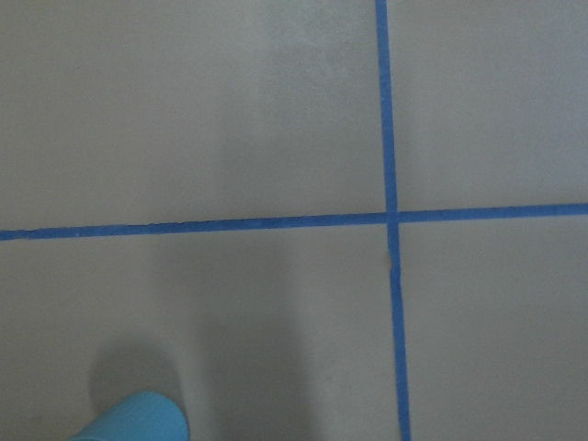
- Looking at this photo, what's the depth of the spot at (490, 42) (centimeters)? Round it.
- The depth is 37 cm.
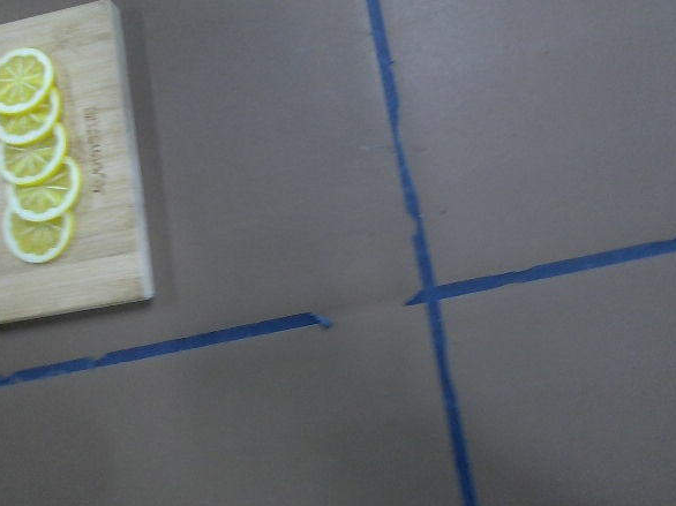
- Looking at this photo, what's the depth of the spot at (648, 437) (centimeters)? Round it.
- The depth is 37 cm.
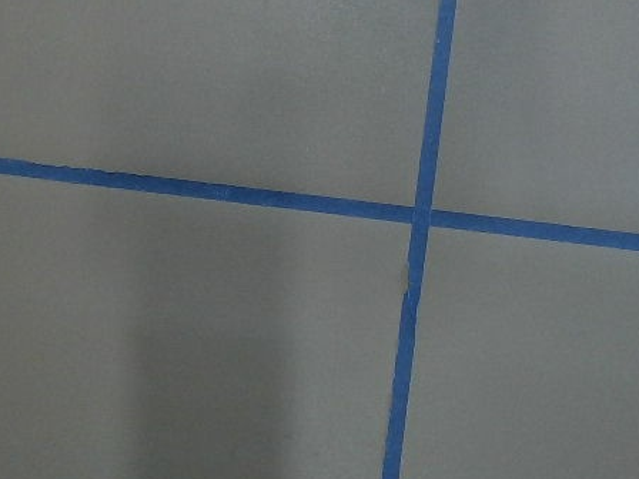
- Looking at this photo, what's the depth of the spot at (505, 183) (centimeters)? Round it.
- The depth is 39 cm.
